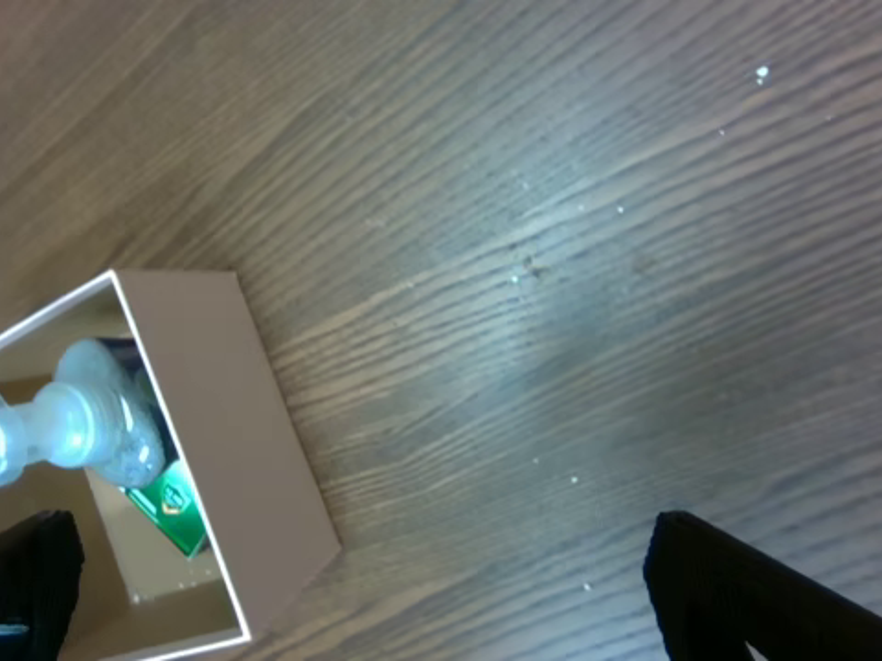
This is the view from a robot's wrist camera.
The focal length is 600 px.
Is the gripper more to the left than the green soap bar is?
no

